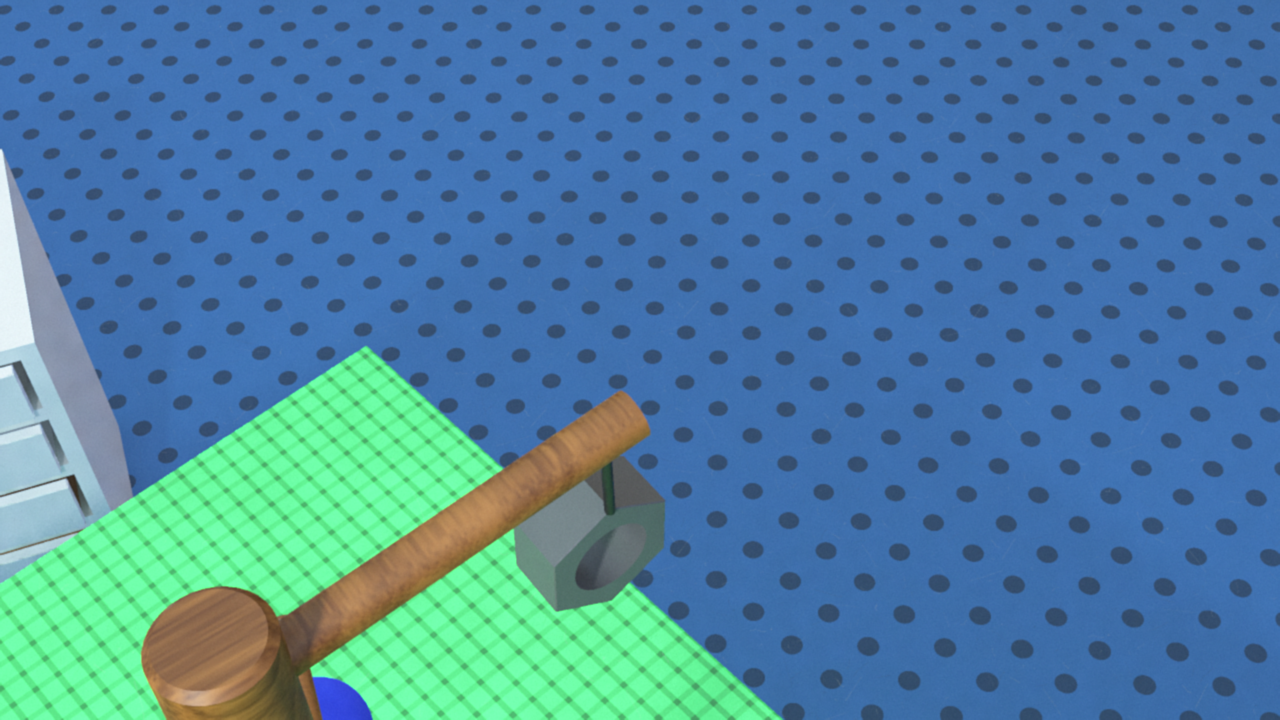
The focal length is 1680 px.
[request] please estimate depth for the nut at <579, 527>
[reply] approx. 0.38 metres
[request] Point <322, 709> or point <1173, 243>, farther from camera?
[reply] point <1173, 243>
[request] Is point <294, 715> or point <557, 365> the nearer one?
[reply] point <294, 715>
[request] Work out how far point <554, 460> is from the camera's viewpoint.
[reply] approx. 0.35 metres
[request] Tell me how far into the scene point <992, 175> sits, measured from the camera.
[reply] approx. 2.14 metres
